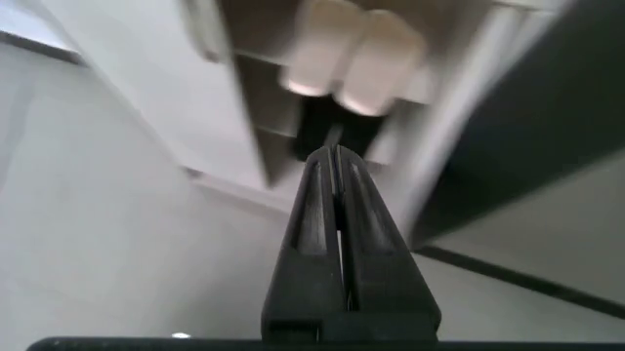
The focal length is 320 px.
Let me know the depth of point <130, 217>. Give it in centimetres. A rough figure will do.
108 centimetres
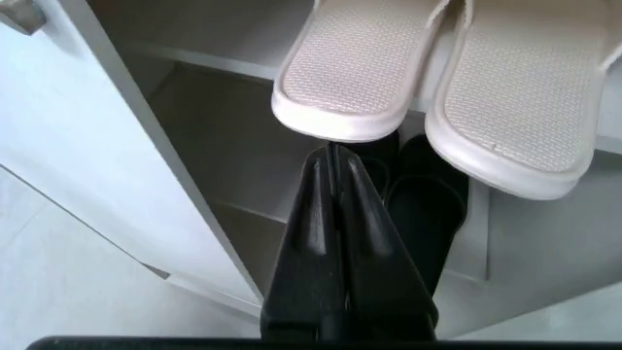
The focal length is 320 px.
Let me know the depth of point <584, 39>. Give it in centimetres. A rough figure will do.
17 centimetres
